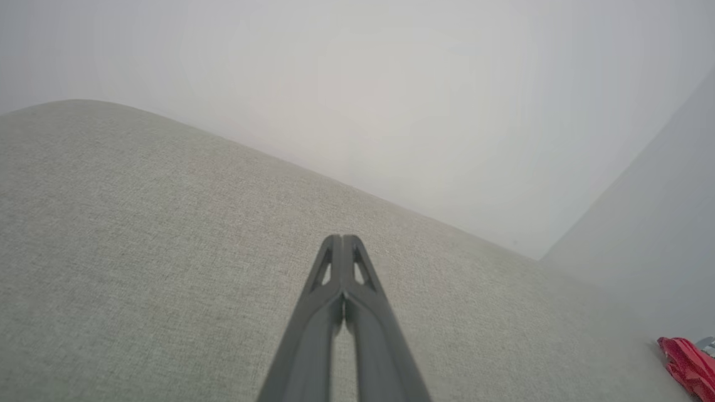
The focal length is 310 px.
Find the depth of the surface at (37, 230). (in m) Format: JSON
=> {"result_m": 0.213}
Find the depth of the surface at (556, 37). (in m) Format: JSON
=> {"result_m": 0.554}
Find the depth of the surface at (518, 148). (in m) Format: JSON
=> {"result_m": 0.669}
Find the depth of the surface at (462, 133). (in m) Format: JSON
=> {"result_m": 0.640}
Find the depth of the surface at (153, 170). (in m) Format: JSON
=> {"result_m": 0.322}
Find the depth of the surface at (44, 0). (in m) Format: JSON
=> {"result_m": 0.463}
